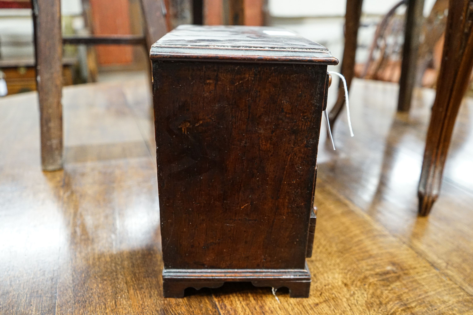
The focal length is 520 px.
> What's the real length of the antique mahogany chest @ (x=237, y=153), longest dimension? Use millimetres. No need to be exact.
It's 255 mm long.
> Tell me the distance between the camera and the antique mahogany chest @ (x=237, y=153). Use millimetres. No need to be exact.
About 517 mm from the camera.
